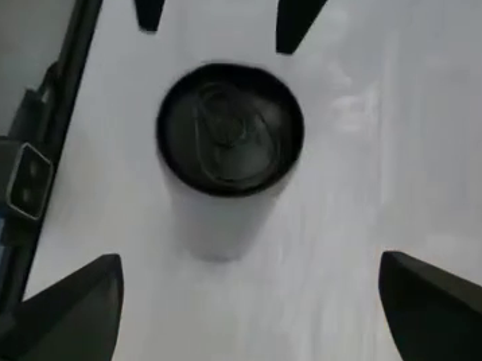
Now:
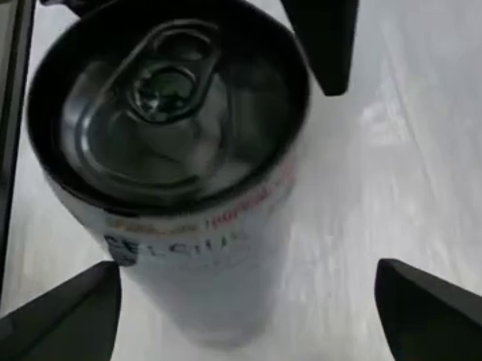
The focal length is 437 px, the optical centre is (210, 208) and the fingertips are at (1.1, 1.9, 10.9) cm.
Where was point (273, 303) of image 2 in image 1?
[253, 243]
